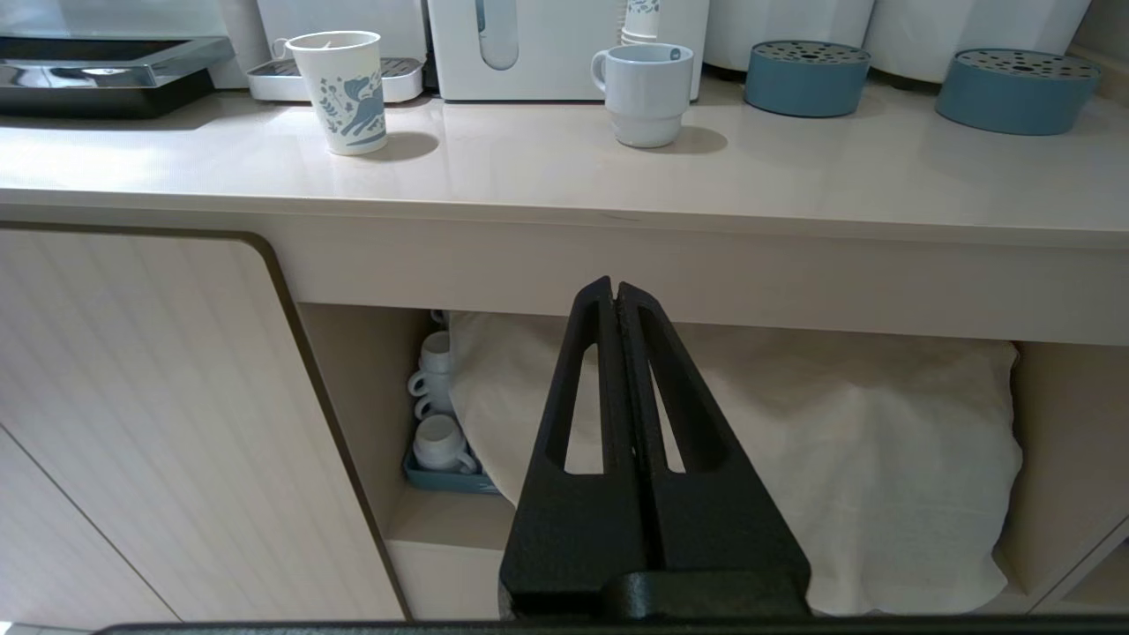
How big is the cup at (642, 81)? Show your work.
True span ~ 9.5 cm
Edges: (642, 44), (642, 146)
Apparent span = 146 - 44 = 102 px
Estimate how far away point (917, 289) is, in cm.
44.3
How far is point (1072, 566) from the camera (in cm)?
64.6
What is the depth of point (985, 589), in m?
0.693
